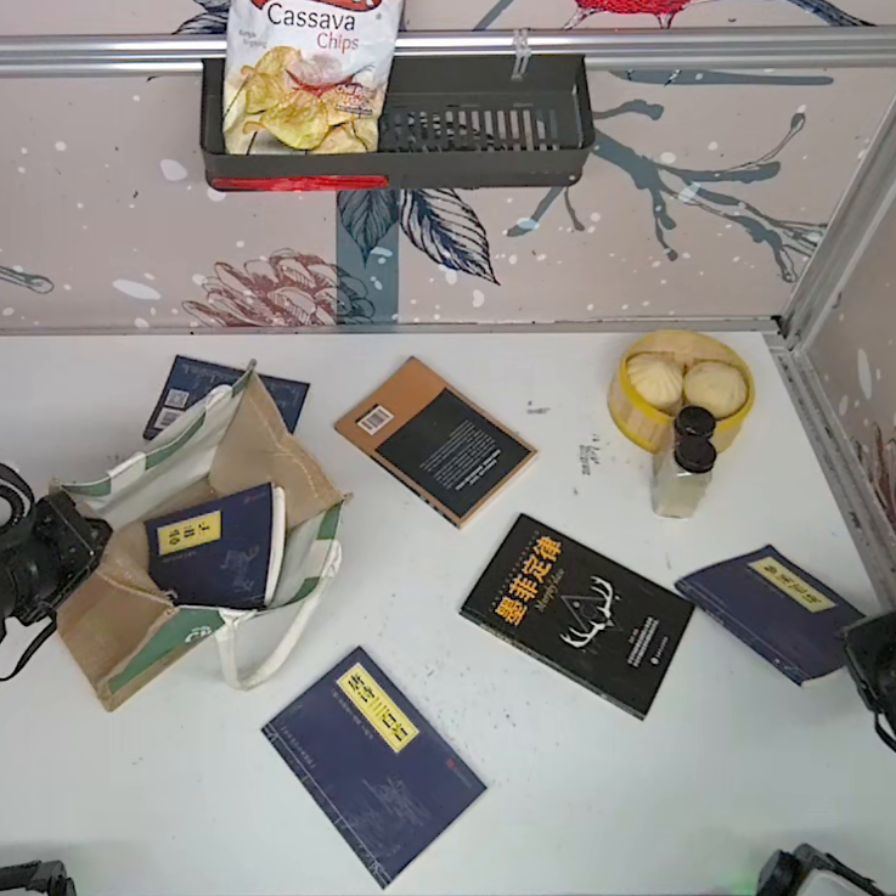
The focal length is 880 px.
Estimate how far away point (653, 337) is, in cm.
114.6
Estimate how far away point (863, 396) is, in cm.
112.9
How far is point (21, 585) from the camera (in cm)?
66.1
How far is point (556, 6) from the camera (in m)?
0.946
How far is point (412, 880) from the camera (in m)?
0.794
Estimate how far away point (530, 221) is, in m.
1.162
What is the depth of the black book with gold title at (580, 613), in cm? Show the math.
Real size ≈ 21.1 cm
Edges: (487, 564), (673, 662)
Apparent size = sqrt((673 - 487)^2 + (662 - 564)^2) = 210 px
Distance = focal length * real size / apparent size = 880 * 21.1 / 210 = 88.4 cm
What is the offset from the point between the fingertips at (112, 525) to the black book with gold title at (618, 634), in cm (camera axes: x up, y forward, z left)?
-13.0, 11.9, -50.0
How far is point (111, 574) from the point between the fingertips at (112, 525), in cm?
6.0
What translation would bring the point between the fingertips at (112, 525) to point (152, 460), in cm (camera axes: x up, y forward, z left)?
6.0, 0.5, -3.6
